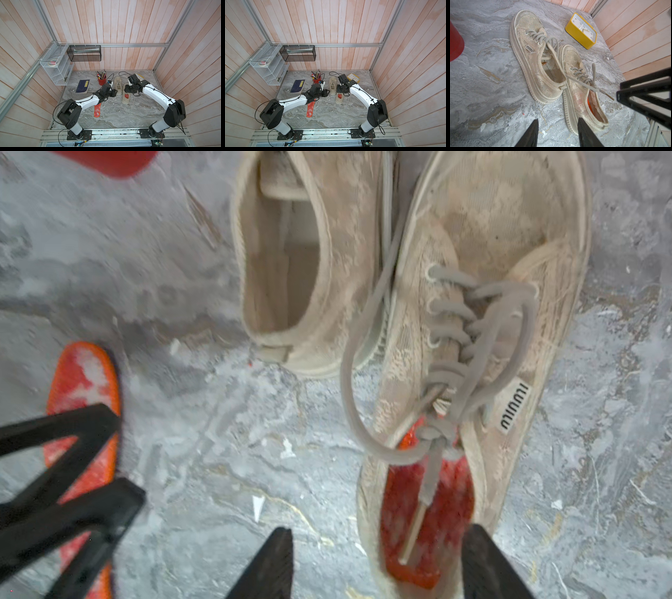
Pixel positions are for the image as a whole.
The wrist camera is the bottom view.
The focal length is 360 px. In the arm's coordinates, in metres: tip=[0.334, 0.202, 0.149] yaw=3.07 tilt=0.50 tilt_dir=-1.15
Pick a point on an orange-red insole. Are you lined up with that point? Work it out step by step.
Orange-red insole: at (436, 510)
Going straight down, the gripper lands at: (418, 464)
Offset right in the image ≈ 0.007 m
Offset up in the image ≈ -0.024 m
Image right, in the arm's axes = (cos(yaw), sin(yaw)) = (cos(3.07), sin(3.07)) = (-0.997, 0.072)
Image up, in the arm's axes = (-sin(yaw), cos(yaw)) = (-0.072, -0.997)
Move = offset right · image right + offset up · image up = 0.007 · (-0.997, 0.072) + (-0.024) · (-0.072, -0.997) = (-0.005, 0.024) m
New position = tip + move = (0.334, 0.202) + (-0.005, 0.024) = (0.329, 0.226) m
Length of the move = √((-0.005)² + 0.024²) = 0.025 m
Lined up (within 0.02 m)? 0.025 ≥ 0.02, so no
